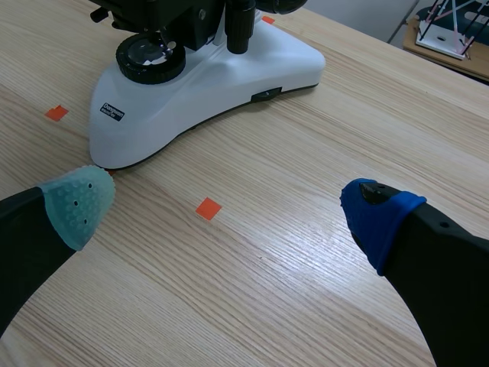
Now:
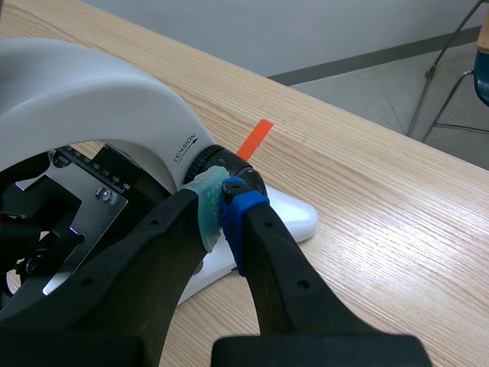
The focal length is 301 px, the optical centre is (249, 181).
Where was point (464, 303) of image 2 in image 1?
[432, 136]
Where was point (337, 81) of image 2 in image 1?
hidden
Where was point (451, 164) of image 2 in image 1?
[412, 59]
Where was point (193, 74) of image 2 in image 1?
out of view
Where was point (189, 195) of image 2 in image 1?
on the gripper
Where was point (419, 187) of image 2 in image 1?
[392, 69]
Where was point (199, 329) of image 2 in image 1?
[219, 147]
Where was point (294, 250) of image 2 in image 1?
on the gripper
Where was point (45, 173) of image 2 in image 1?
out of view
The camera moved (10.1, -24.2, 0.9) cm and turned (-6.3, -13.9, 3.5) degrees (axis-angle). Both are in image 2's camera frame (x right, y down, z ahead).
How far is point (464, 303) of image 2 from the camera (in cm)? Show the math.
In image 1: (432, 136)
Lens distortion: small
Without the rotation = (432, 136) rotated by (6.3, 13.9, -3.5) degrees = (555, 71)
Parallax in y = 71 − 303 = -232 px
Pixels from centre = 71 − 181 = -110 px
Depth = (focal length × move down − pixels from centre × move ahead) / parallax = (301 × (-24.2) − (-110) × 0.9) / (-232) = (-7284.2 − (-99)) / (-232) = -7185.2 / (-232) = 31.0 cm
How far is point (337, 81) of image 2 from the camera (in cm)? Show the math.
In image 1: hidden, so can't triangulate
Depth by eye ≈ 150.4 cm
